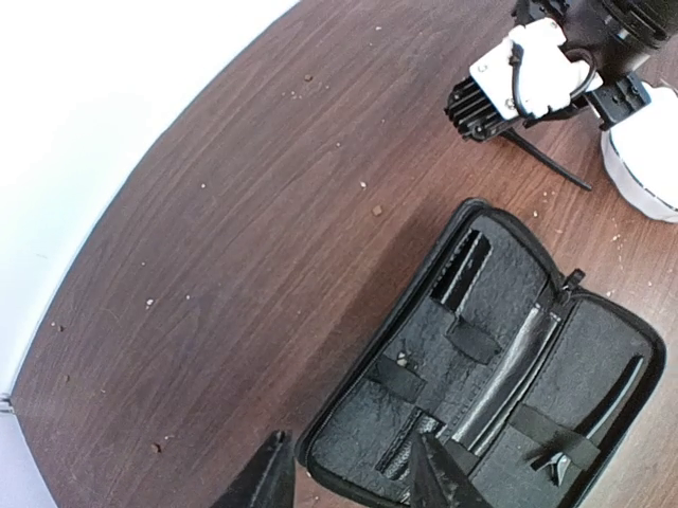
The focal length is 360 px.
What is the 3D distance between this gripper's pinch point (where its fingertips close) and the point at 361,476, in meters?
0.156

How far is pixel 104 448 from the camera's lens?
12.11 inches

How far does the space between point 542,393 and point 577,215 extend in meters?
0.148

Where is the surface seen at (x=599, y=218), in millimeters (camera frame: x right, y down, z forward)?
(213, -39, 249)

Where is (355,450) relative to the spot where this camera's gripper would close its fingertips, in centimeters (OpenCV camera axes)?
(0.4, 7.1, 12.3)

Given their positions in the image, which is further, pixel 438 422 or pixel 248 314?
pixel 248 314

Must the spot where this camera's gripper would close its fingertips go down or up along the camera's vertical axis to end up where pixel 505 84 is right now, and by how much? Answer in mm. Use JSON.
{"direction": "up", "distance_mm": 151}

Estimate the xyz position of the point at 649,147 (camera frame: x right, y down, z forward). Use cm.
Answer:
(26.2, -10.2, 22.1)

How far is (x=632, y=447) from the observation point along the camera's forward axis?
19.3 centimetres

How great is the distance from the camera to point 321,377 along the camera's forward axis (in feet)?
0.899

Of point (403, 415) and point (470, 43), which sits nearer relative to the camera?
point (403, 415)

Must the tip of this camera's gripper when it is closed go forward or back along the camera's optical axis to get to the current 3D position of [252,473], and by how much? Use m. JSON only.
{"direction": "back", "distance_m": 0.024}

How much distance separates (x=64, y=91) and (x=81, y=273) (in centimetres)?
23.7

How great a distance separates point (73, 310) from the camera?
0.374 meters

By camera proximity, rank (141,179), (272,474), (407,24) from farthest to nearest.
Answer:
(141,179) → (407,24) → (272,474)

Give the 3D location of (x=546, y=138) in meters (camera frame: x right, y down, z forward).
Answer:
(0.183, -0.117, 0.280)

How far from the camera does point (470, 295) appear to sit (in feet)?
0.746

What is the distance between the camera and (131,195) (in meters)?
0.396

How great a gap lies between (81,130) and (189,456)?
40.3 cm

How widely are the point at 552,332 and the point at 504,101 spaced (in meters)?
0.166

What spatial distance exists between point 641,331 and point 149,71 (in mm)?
591

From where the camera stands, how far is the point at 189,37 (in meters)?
0.375

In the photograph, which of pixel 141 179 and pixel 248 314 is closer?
pixel 248 314

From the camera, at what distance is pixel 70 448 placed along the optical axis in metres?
0.321

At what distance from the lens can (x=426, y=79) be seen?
12.94 inches

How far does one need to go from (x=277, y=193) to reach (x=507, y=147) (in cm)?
22.0

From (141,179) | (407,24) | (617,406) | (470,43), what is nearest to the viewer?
(617,406)
